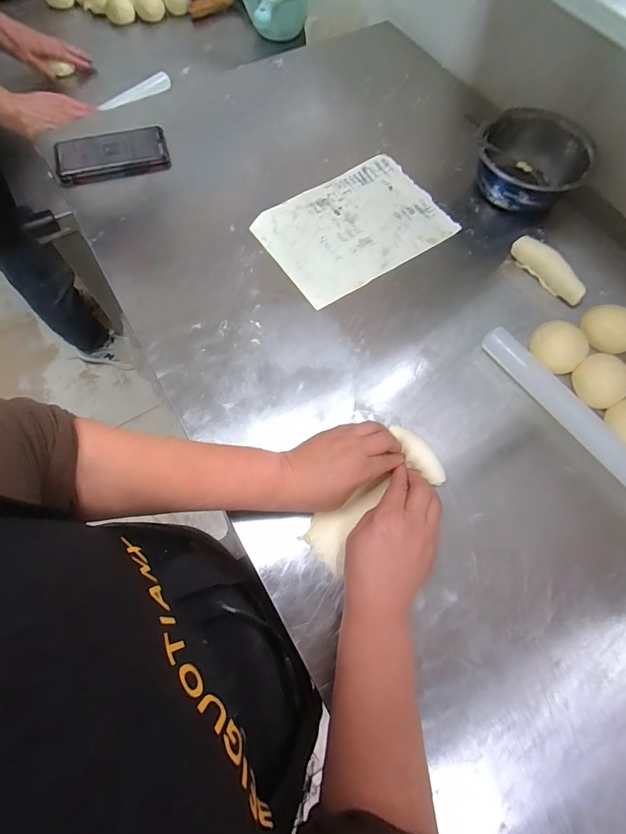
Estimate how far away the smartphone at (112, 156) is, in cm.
59.7
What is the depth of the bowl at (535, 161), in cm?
56.8
